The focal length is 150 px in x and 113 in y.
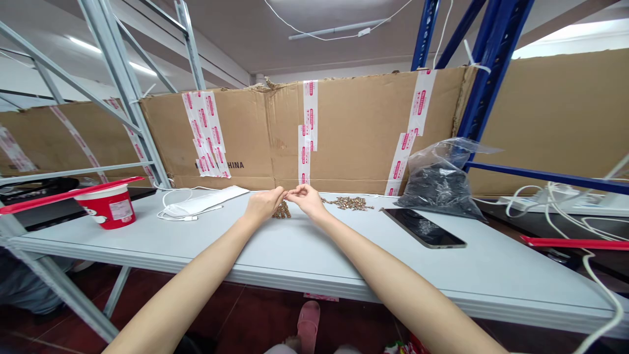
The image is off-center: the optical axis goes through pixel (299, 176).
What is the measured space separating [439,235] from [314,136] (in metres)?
0.568

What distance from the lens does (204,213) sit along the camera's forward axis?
45.3 centimetres

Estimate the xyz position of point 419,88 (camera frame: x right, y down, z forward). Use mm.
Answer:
(338, -328, 432)

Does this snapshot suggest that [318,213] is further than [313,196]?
No

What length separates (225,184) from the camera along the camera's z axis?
2.211ft

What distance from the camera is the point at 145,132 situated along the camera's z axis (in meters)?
0.608

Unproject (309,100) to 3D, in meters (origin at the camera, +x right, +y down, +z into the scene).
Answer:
(0.032, -0.320, 0.488)

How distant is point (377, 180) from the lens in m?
0.557

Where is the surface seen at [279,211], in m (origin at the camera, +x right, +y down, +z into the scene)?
(-0.056, 0.130, 0.434)

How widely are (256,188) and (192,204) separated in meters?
0.234

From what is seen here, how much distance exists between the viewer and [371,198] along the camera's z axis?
0.529 metres

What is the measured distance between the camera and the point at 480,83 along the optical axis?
39.0 centimetres

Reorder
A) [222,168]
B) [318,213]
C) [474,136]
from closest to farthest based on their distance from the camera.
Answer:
[318,213]
[474,136]
[222,168]

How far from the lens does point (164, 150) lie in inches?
26.06

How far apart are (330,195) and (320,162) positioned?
0.164 meters

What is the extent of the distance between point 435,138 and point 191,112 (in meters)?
0.836

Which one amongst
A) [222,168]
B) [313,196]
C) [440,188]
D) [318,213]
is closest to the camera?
[318,213]

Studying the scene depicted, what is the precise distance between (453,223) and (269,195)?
44.1cm

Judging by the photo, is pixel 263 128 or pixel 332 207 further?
pixel 263 128

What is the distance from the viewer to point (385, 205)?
474 millimetres

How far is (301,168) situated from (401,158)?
1.123ft

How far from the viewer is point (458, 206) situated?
0.396 metres

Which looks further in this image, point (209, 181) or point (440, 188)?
point (209, 181)
